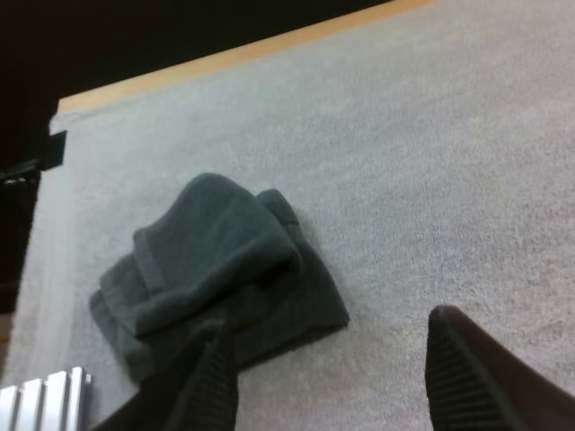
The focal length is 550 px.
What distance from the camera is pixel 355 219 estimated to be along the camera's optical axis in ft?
1.448

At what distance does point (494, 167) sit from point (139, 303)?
0.295m

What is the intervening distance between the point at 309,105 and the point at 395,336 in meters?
0.282

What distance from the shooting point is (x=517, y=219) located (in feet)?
1.333

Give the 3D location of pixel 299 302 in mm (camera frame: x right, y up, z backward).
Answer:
(0, -52, -371)

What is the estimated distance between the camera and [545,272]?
37.1 cm

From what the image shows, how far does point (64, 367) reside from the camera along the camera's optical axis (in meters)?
0.405

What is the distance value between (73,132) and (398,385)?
0.476 m

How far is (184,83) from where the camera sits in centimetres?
64.1

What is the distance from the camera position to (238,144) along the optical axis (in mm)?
542

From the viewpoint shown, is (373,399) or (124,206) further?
(124,206)

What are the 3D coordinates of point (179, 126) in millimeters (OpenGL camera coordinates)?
(-128, 106, -586)

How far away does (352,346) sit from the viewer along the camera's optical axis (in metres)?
0.364

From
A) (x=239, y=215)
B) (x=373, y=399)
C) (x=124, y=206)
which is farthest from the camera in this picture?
(x=124, y=206)

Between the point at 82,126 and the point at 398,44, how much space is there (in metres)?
0.366

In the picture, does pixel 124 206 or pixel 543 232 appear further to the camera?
pixel 124 206

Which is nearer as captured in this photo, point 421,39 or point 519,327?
point 519,327

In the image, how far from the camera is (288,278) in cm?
38.0

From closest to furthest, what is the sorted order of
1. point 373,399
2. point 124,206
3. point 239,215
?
point 373,399
point 239,215
point 124,206

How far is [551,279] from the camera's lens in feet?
1.203

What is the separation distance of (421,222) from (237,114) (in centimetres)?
24.7

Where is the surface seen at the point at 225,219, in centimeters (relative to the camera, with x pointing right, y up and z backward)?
(-5.5, 0.4, -41.3)

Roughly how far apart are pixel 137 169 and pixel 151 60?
0.250 m
